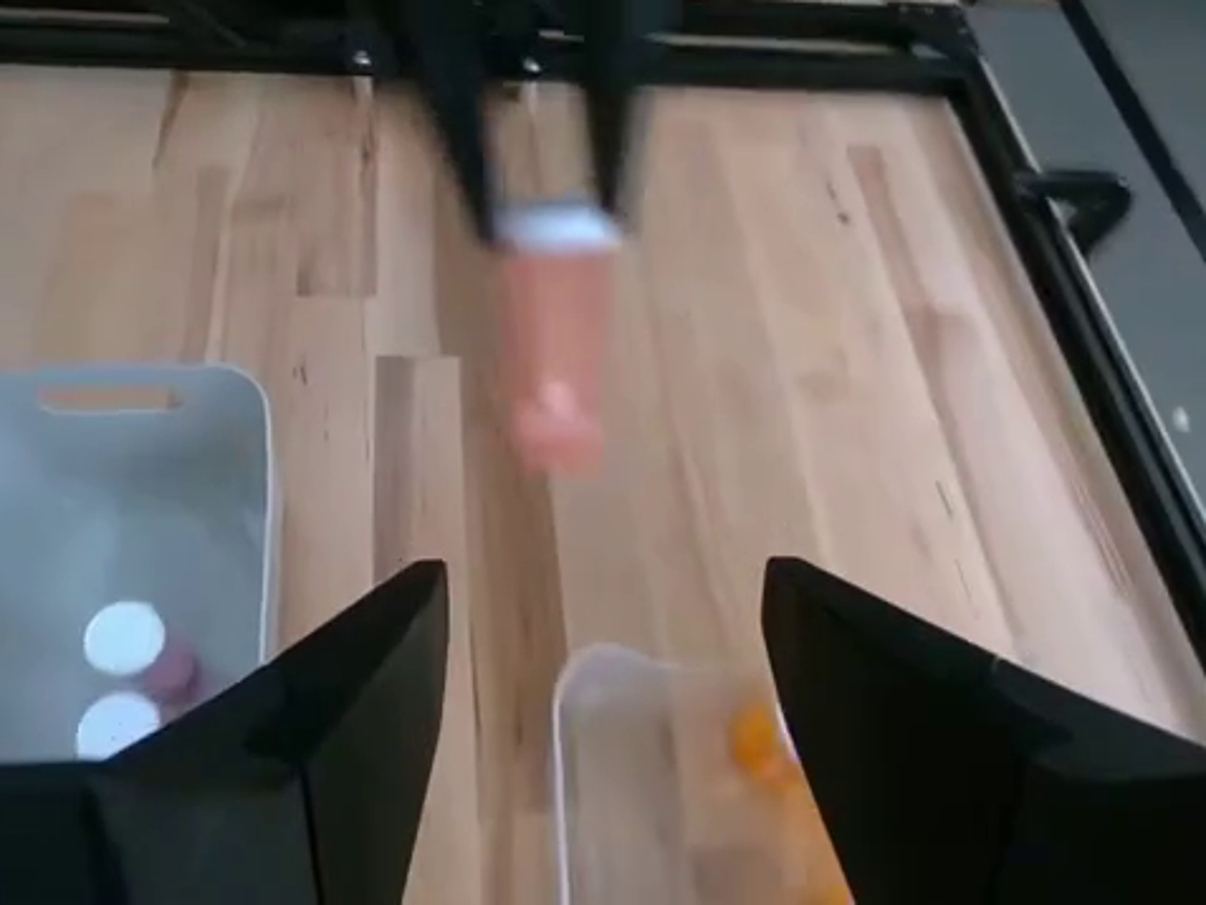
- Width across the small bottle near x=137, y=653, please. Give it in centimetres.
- 2.2 centimetres
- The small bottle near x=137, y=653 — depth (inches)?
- 11.6 inches
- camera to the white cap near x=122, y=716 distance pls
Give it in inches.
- 11.0 inches
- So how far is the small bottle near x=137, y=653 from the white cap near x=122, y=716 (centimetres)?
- 2.3 centimetres
